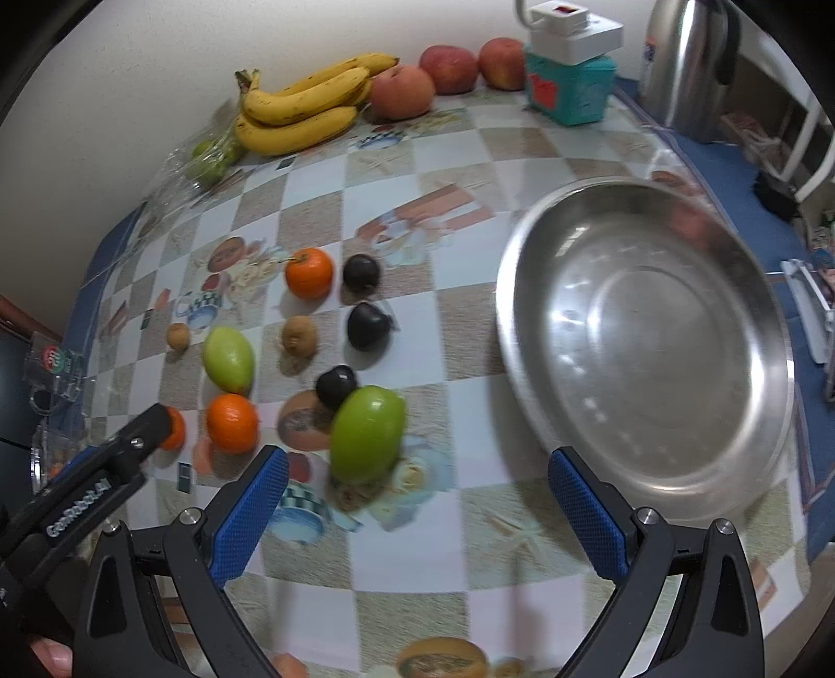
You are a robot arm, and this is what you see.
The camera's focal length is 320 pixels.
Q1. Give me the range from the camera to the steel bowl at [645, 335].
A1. 163 mm.

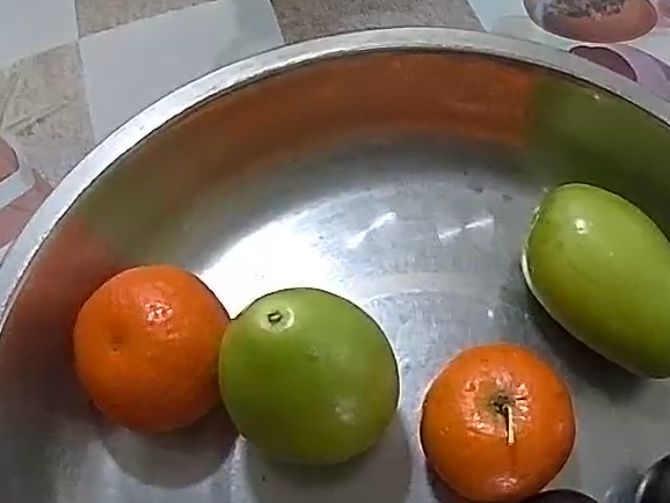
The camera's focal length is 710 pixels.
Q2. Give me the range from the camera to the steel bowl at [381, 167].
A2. 194 mm.

